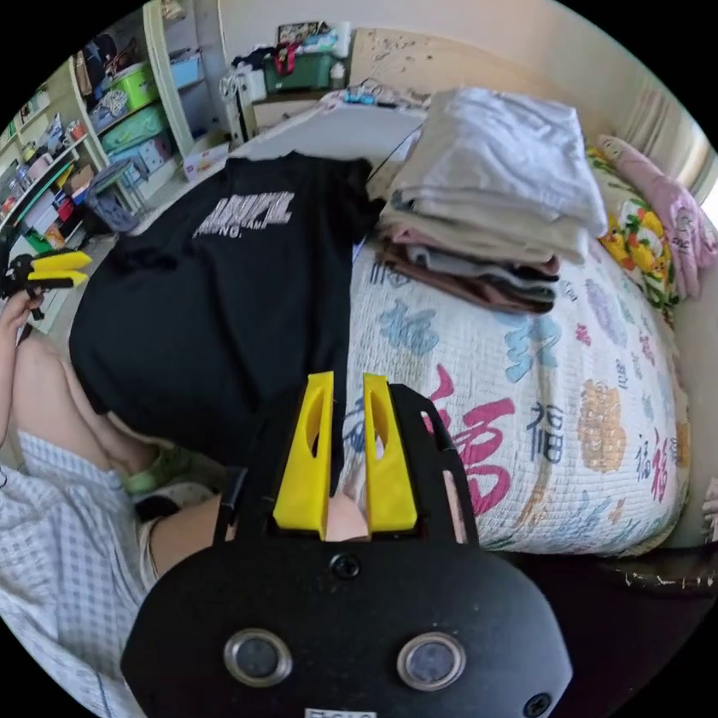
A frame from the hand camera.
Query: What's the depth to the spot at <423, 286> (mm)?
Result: The spot at <423, 286> sits about 480 mm away.
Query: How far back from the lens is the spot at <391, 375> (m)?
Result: Depth: 0.405 m.
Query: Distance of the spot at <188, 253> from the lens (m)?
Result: About 0.461 m.
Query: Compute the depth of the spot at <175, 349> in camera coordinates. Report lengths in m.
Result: Estimated at 0.377 m.
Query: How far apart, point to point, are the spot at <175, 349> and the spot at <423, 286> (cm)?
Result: Around 50.0 cm.
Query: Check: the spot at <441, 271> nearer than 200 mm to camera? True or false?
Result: false
